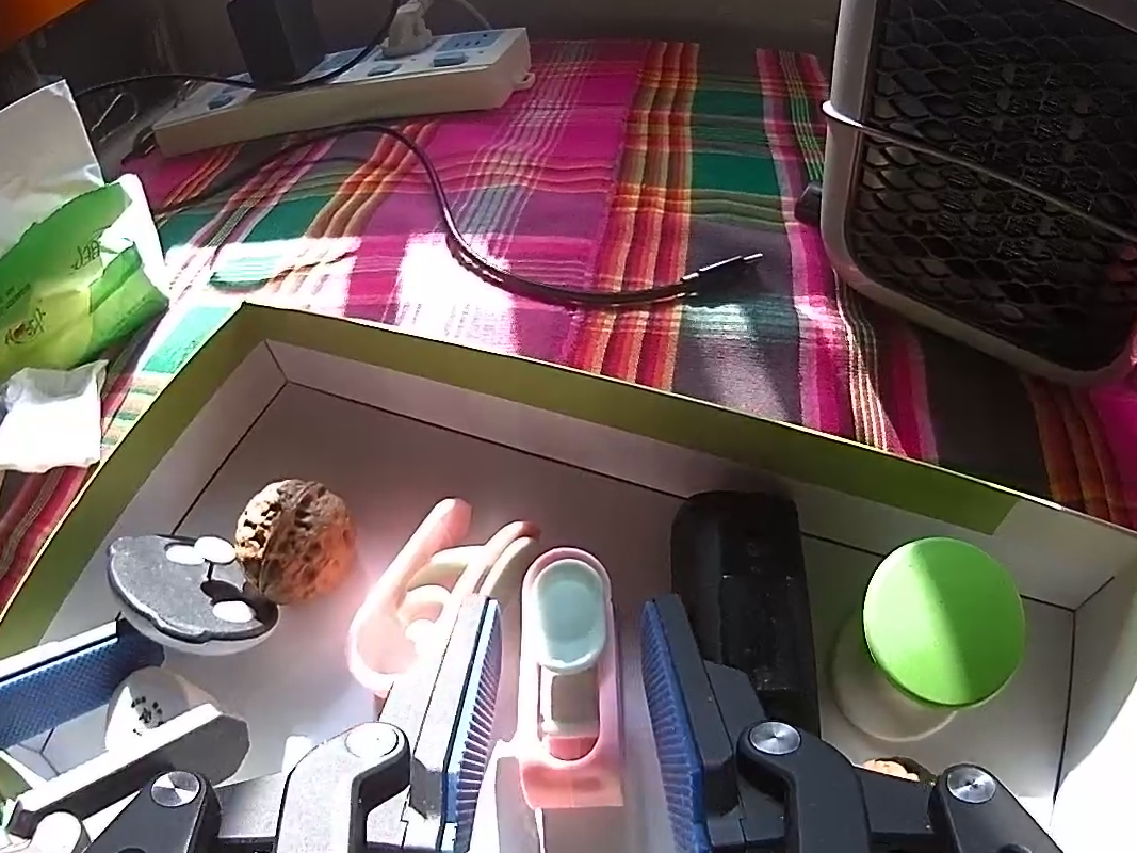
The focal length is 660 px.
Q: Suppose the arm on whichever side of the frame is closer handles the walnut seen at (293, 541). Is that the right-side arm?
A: no
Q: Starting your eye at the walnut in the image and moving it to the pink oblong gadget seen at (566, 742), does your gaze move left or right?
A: right
